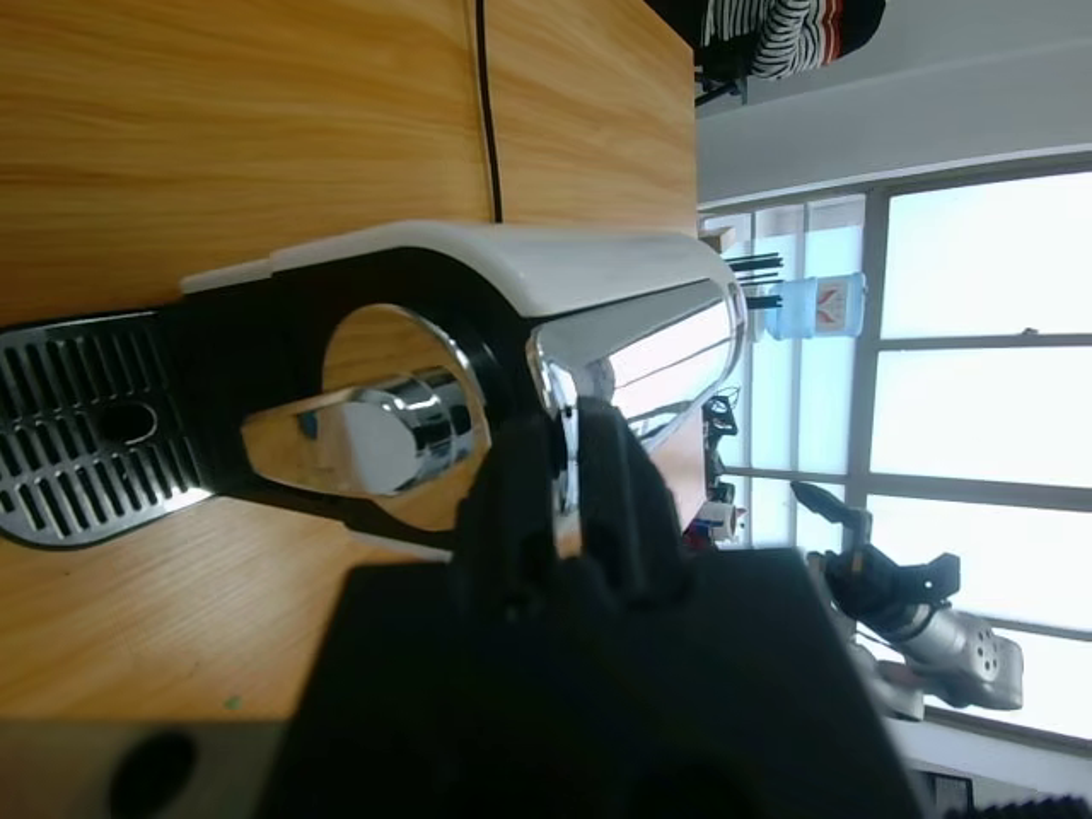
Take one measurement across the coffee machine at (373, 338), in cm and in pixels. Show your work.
Real span ~ 10.2 cm
Opposite edges: (373, 229), (373, 534)
Apparent span = 534 - 229 = 305 px
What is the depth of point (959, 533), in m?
2.294
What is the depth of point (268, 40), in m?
0.260
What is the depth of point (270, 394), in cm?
18.1
